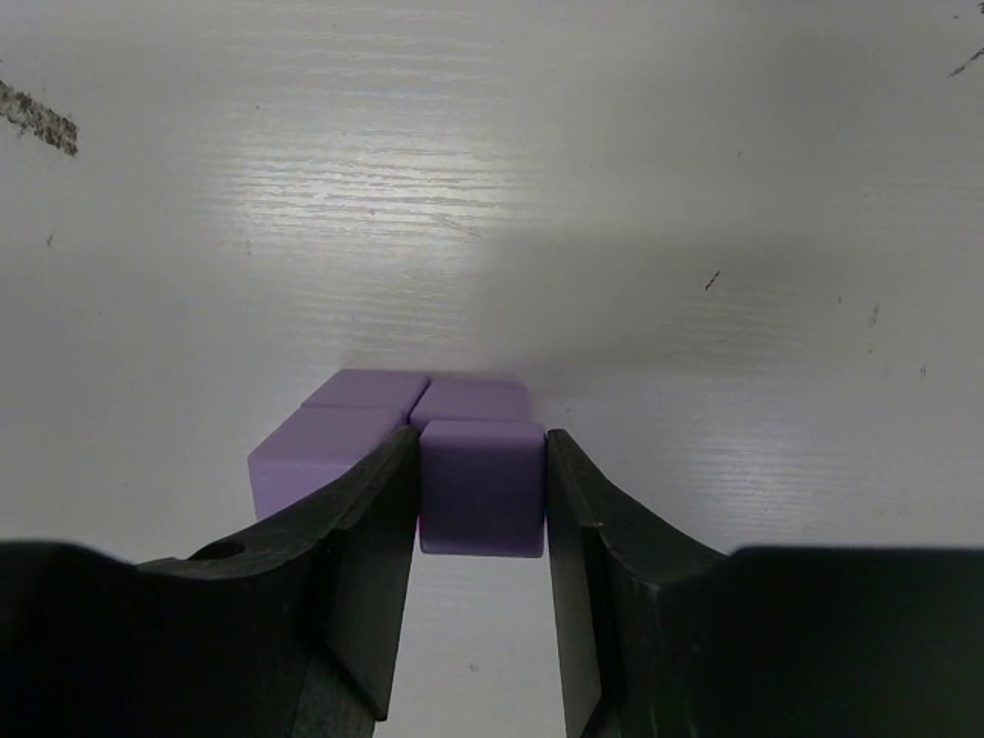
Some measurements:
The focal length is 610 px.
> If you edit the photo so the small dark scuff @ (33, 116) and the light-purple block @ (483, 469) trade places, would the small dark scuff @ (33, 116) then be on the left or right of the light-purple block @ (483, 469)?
right
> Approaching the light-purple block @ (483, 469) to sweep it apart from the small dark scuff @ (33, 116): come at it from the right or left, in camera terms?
left
